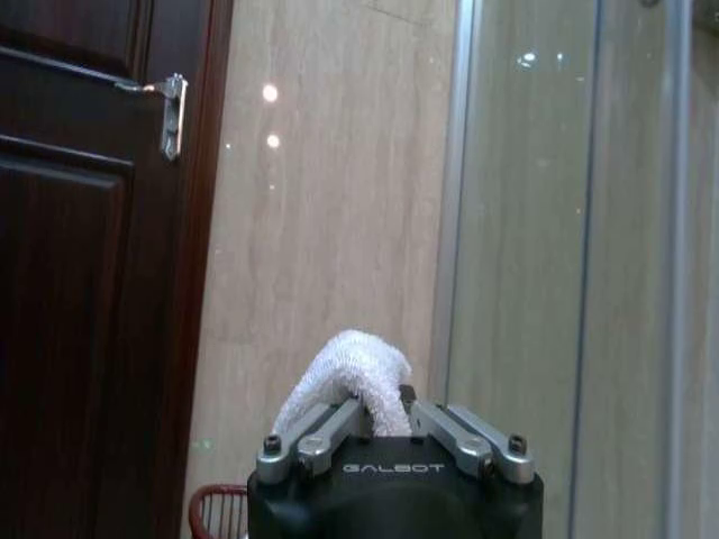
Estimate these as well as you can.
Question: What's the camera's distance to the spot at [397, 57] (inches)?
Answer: 34.0 in.

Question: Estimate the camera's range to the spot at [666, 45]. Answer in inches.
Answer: 17.6 in.

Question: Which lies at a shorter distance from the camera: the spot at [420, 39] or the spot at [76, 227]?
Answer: The spot at [76, 227].

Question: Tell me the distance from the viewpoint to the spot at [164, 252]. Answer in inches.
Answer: 31.3 in.

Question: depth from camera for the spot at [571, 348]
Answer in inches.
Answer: 20.2 in.

